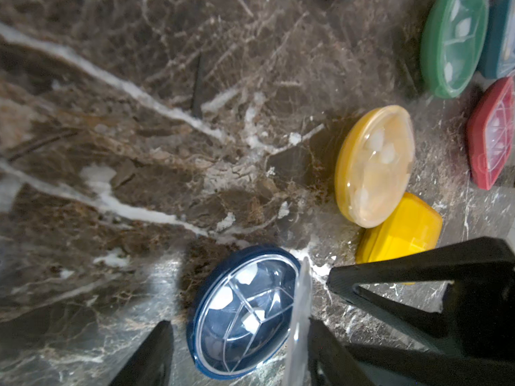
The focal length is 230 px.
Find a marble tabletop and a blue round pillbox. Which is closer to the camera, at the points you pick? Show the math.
Marble tabletop: pixel (91, 141), depth ≈ 8.3 cm
Blue round pillbox: pixel (243, 311), depth ≈ 13.3 cm
Comparison: 8.3 < 13.3
Answer: marble tabletop
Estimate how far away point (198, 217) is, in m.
0.112
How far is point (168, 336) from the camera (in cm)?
9.2
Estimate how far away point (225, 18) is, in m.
0.096
